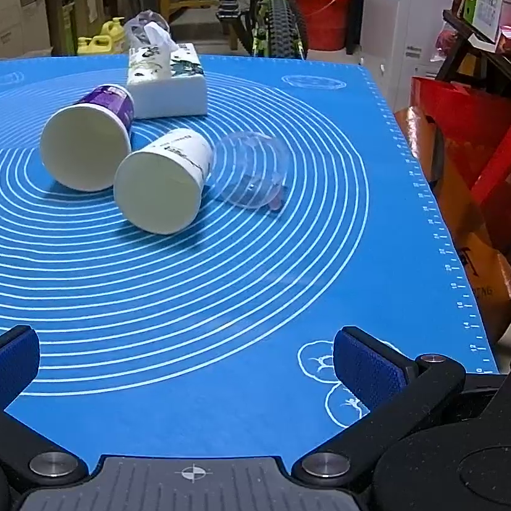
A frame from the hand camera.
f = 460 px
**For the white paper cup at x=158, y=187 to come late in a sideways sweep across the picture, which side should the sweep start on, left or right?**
right

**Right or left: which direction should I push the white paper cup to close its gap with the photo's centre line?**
right

